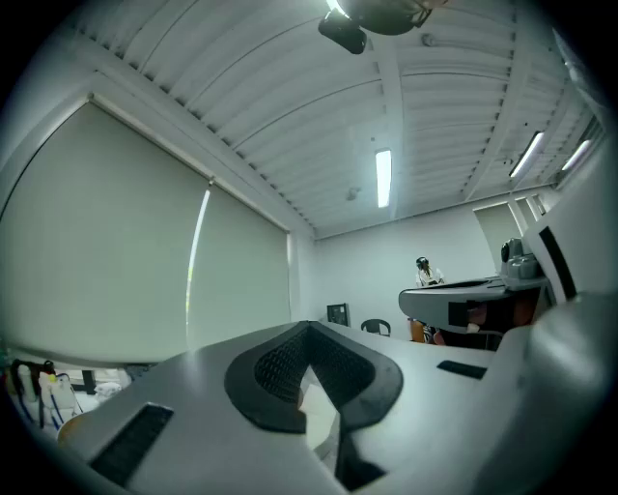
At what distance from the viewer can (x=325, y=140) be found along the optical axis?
1541 millimetres

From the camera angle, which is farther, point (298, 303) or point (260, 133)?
point (298, 303)

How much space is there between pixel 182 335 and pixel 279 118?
7.440 ft

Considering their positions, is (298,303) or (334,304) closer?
(298,303)

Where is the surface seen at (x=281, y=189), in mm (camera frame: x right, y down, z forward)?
(-422, -977, 2303)

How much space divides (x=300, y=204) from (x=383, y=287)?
2.463 metres

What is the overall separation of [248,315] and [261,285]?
1.515 ft

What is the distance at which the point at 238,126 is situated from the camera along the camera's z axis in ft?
4.112

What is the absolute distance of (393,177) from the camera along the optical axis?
75.59 inches

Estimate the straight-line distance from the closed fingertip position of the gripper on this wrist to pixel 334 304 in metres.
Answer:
3.406

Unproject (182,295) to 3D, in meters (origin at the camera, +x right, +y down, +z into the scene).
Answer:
(-1.075, 0.410, 0.998)

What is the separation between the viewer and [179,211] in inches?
43.78

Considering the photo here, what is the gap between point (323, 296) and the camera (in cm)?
336.0

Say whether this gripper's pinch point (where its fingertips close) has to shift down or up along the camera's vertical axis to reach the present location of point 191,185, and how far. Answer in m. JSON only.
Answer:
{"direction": "up", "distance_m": 0.728}

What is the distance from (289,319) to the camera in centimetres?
238.6

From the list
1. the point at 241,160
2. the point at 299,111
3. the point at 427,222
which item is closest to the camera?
the point at 299,111

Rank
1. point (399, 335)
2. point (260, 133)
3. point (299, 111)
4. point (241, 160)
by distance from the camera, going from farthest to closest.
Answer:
point (399, 335) > point (241, 160) > point (260, 133) > point (299, 111)

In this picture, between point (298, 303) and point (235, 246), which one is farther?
point (298, 303)

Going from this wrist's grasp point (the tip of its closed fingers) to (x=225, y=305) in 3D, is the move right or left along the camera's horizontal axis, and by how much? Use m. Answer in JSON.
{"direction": "left", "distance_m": 0.886}

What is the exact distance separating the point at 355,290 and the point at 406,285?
3.609 feet

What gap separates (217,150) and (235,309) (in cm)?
184.0

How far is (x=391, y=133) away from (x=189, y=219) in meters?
2.443

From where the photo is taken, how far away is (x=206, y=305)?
1.198m

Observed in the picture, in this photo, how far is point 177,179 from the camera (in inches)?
43.54

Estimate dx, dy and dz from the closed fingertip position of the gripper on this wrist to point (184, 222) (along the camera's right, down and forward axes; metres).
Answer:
(-1.184, -0.295, 1.049)

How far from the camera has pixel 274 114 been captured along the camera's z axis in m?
1.197

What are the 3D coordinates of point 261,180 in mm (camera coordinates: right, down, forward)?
(-680, -1006, 2007)
